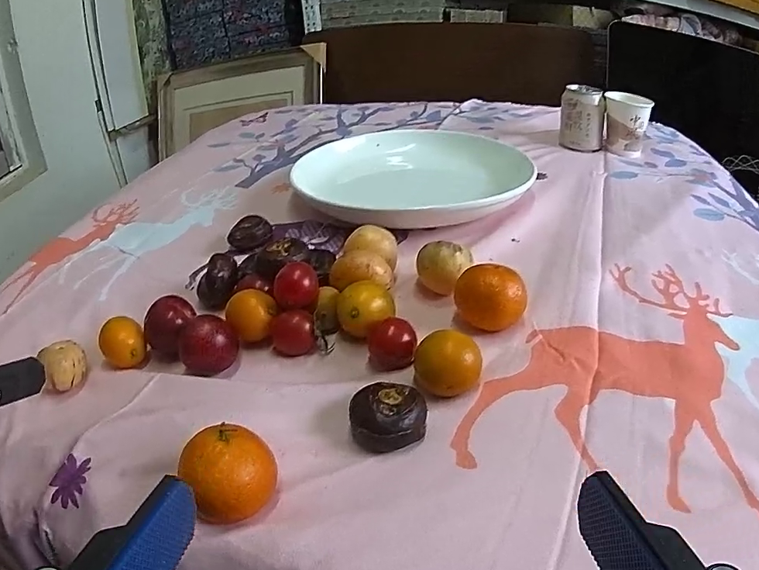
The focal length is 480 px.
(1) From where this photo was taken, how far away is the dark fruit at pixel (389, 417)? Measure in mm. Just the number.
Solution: 231
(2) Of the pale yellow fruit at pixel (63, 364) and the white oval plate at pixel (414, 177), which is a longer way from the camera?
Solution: white oval plate
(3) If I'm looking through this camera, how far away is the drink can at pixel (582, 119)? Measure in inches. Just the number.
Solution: 22.5
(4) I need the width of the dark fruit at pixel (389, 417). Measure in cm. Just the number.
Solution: 3.9
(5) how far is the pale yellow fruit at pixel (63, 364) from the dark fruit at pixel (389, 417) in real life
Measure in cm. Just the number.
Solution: 23.1
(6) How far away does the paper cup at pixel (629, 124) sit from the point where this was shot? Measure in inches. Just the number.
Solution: 21.5
